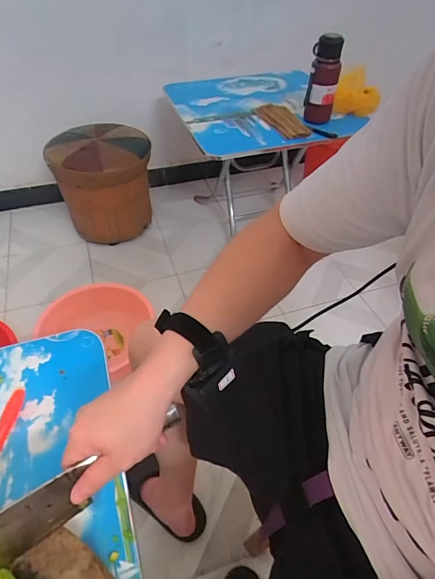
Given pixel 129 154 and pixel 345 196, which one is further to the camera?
pixel 129 154

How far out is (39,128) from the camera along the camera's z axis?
1262 mm

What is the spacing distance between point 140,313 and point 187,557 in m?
0.66

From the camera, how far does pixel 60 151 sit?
3.989 feet

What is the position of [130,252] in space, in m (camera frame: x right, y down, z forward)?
(-0.328, -0.140, 1.418)

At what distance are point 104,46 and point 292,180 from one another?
2.534 ft

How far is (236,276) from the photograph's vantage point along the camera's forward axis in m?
0.37

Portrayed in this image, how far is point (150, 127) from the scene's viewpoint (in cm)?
140.1

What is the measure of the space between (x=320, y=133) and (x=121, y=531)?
1.03 meters

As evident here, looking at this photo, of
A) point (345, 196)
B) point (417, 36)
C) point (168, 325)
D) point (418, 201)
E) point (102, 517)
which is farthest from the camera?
point (417, 36)

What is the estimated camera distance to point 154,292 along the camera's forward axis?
1.30 metres

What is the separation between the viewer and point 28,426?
51.9 centimetres

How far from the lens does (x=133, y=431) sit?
0.32 meters

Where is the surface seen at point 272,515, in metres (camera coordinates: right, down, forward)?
(0.067, 0.277, 0.462)

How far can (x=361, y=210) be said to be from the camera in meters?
0.33

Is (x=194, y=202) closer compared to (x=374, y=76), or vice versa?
(x=374, y=76)

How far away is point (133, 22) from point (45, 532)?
39.09 inches

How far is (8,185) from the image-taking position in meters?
1.48

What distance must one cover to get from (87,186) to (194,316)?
39.36 inches

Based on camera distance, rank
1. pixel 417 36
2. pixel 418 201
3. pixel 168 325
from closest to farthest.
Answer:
1. pixel 418 201
2. pixel 168 325
3. pixel 417 36

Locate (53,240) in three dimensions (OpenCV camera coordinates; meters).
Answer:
(-0.622, -0.186, 1.430)

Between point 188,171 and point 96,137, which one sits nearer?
point 96,137

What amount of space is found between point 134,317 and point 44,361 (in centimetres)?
60.8
